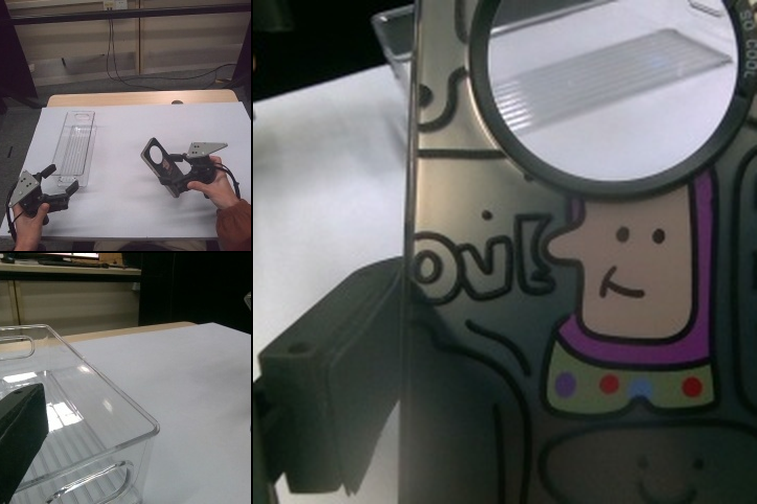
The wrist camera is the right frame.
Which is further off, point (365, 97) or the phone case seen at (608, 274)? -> I think point (365, 97).
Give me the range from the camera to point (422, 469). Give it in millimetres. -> About 81 mm.
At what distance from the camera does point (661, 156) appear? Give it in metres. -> Somewhere near 0.272 m.
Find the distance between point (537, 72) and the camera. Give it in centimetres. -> It's about 39.6 cm away.
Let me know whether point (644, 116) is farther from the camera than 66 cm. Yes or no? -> no
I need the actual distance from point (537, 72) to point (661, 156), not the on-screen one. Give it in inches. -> Somewhere around 6.7 in.
